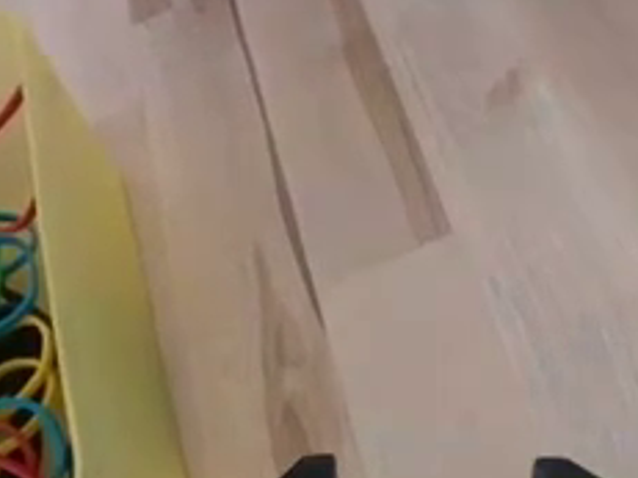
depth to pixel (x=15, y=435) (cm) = 24.5
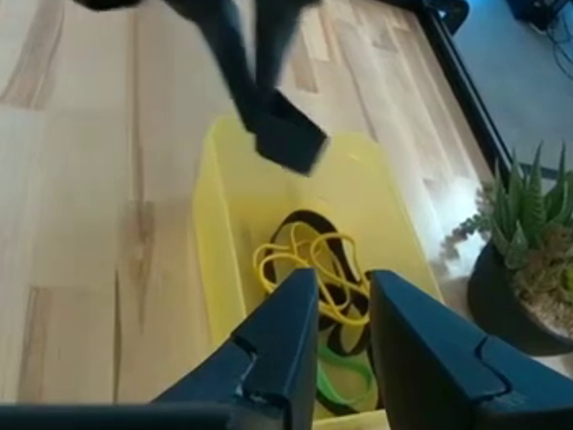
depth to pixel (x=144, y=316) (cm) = 30.0
